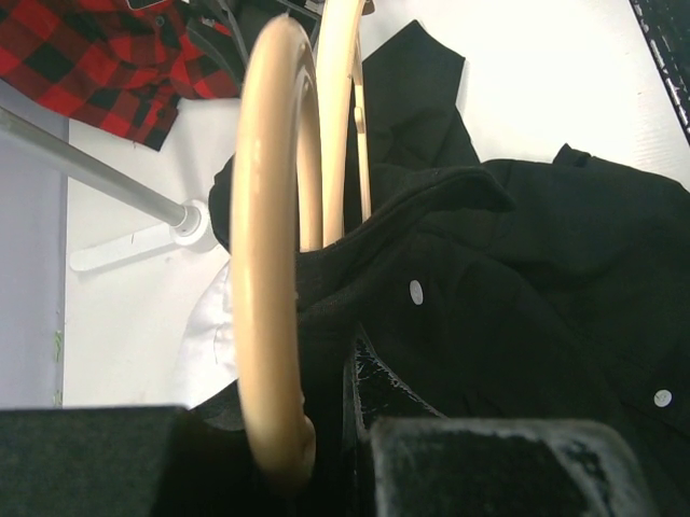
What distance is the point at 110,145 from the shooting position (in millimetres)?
578

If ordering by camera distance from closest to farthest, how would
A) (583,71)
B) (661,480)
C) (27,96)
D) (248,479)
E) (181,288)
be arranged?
(248,479), (661,480), (583,71), (181,288), (27,96)

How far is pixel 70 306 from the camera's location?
1.784 feet

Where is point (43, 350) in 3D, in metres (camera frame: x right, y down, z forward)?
(-0.405, 0.117, 0.547)

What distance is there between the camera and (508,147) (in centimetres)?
38.9

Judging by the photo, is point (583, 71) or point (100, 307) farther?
point (100, 307)

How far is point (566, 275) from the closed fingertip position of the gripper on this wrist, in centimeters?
20.9

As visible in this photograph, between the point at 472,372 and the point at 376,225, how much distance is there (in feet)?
0.649

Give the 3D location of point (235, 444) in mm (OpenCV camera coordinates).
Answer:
(-12, 19, 43)

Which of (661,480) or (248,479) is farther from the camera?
(661,480)

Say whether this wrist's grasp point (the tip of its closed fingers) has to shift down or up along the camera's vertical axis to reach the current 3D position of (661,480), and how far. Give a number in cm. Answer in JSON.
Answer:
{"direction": "down", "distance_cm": 9.9}

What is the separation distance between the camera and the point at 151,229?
0.497 meters

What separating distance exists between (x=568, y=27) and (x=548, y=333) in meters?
0.307

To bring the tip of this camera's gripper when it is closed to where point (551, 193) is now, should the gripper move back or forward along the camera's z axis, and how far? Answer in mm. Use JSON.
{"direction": "forward", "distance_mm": 141}

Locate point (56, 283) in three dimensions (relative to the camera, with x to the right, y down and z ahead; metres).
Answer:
(-0.401, 0.030, 0.566)

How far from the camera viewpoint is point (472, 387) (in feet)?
0.882

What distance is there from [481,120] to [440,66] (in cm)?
7.2

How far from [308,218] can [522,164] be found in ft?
0.805

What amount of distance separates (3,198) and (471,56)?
60.5 cm

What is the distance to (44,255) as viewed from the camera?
0.575 meters

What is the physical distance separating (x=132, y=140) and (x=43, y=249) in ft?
0.646

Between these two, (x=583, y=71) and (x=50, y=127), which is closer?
(x=583, y=71)

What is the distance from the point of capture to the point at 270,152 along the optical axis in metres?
0.053

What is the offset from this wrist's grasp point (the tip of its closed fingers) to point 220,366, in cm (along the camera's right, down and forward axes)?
(-9.9, 6.2, 19.7)

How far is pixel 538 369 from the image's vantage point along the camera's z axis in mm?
264

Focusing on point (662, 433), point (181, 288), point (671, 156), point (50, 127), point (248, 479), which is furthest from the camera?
point (50, 127)

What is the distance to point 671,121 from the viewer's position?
1.138ft
